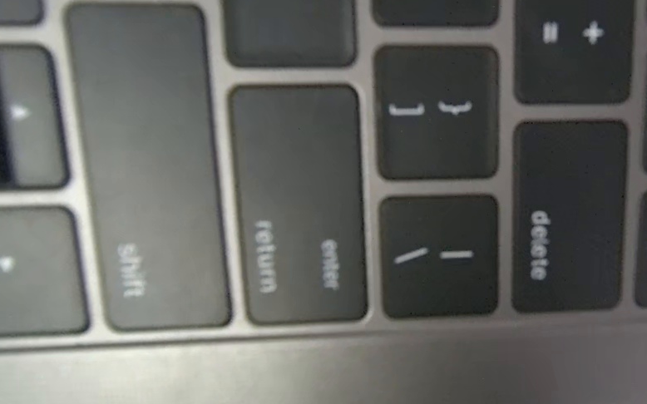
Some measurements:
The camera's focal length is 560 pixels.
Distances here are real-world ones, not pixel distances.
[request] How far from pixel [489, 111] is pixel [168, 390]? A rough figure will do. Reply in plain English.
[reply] That's roughly 6 cm.
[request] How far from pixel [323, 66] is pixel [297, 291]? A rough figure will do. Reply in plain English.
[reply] That's roughly 3 cm.
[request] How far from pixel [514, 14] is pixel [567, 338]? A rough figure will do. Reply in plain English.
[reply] That's roughly 5 cm.
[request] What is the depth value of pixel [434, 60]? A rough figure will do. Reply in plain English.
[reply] Roughly 7 cm.
